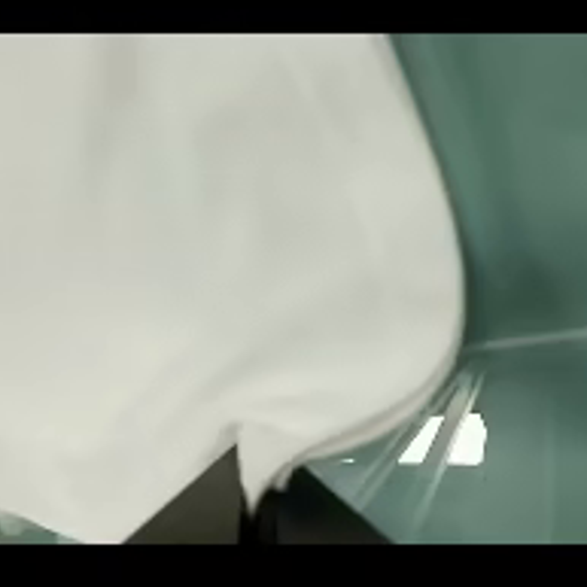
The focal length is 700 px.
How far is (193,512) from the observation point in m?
0.14

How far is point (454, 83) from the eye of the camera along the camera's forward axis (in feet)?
0.45

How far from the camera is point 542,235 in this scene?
0.465 feet

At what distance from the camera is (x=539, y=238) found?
14.2 centimetres

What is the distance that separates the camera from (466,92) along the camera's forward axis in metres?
0.14

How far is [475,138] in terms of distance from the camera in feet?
0.46

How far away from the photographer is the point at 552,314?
0.15 meters

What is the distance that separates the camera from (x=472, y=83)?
0.444ft

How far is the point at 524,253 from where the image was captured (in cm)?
14.6
